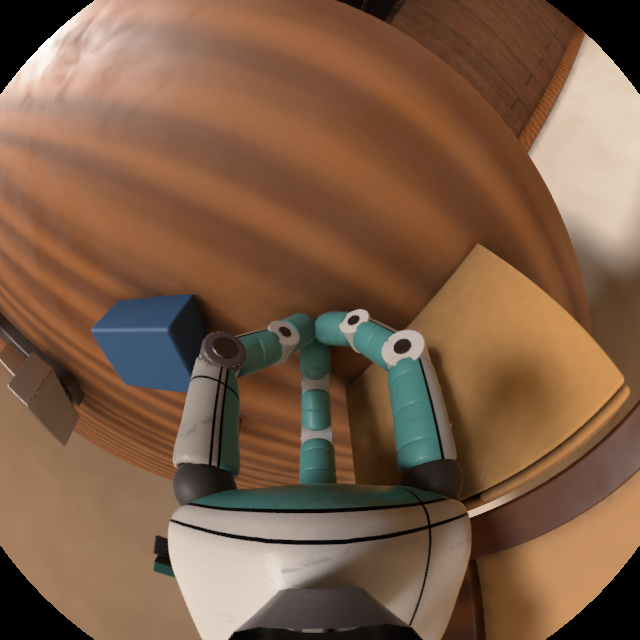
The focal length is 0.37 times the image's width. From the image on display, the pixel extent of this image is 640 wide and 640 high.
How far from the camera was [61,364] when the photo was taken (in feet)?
0.48

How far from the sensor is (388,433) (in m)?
0.10

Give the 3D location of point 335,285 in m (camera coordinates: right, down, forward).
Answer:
(0.007, -0.016, 0.107)

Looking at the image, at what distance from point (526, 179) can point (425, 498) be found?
0.14 metres

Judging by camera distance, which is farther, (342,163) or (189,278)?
(189,278)

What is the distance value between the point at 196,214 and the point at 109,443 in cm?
49.4

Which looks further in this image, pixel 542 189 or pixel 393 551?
pixel 542 189

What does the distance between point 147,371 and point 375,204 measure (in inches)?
5.29

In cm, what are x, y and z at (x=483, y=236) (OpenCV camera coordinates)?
(8.0, -4.1, 9.1)

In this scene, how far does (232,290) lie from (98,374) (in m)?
0.19

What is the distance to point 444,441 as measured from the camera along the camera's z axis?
0.04 metres

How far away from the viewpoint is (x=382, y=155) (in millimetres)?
73

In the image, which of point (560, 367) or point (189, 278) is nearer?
point (560, 367)

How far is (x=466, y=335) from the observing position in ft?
0.27

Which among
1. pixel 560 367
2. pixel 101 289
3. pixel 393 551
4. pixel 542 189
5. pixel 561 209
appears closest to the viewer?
pixel 393 551

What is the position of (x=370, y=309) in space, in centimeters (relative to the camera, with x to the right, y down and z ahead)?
(2.5, -0.5, 11.5)

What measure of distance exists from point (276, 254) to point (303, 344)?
4.1 cm

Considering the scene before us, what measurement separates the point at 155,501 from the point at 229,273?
67.78 inches

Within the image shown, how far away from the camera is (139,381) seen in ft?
0.34

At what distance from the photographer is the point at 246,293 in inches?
4.25

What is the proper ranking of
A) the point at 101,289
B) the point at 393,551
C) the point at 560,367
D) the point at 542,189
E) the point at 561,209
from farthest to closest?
the point at 561,209, the point at 101,289, the point at 542,189, the point at 560,367, the point at 393,551

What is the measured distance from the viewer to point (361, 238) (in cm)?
9.4

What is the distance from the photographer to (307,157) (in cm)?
7.4
